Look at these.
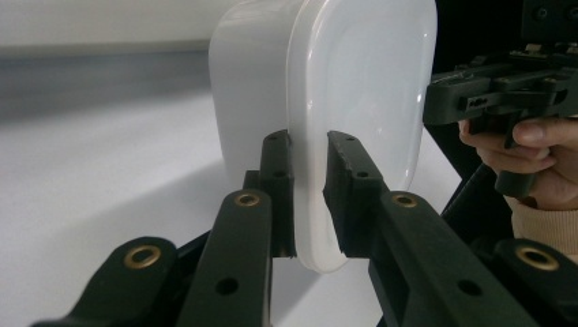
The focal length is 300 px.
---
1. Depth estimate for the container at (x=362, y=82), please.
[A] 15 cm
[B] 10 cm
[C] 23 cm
A
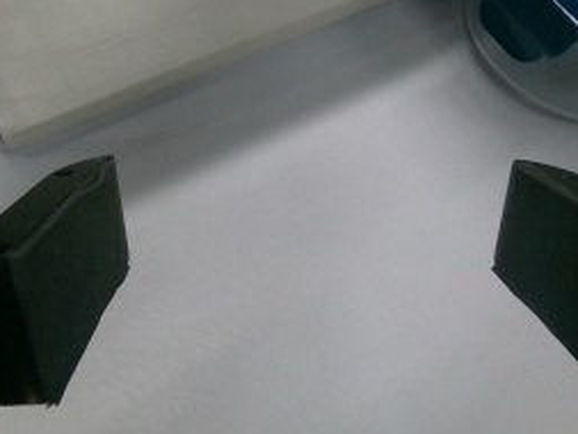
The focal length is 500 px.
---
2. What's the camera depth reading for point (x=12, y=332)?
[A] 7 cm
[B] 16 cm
A
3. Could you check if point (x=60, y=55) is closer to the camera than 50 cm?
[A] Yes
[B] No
A
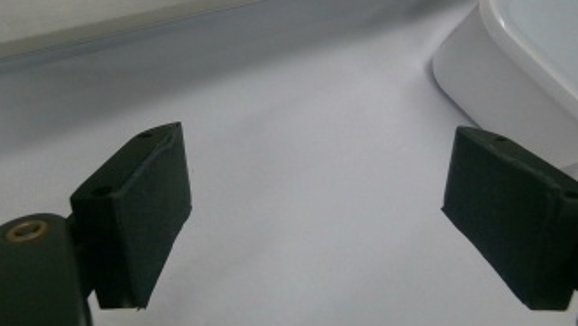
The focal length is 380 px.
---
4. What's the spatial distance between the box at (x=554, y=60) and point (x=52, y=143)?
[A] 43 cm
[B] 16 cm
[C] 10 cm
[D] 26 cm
D
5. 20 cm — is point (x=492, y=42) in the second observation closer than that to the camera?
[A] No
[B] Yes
A
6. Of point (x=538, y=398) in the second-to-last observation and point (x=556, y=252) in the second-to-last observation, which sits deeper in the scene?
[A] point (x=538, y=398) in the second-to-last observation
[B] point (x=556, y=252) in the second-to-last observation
A
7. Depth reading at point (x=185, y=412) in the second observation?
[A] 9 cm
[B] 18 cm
B
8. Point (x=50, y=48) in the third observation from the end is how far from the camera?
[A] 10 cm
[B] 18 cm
B
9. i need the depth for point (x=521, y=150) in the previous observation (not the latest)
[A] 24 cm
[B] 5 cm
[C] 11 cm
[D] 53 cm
A
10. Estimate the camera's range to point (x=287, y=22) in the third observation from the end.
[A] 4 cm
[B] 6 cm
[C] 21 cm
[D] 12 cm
D
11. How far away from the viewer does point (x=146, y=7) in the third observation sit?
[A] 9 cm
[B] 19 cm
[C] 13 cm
B
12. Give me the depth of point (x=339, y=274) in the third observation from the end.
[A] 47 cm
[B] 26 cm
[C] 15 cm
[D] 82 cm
B
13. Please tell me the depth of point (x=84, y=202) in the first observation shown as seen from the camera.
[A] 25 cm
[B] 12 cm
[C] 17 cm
C
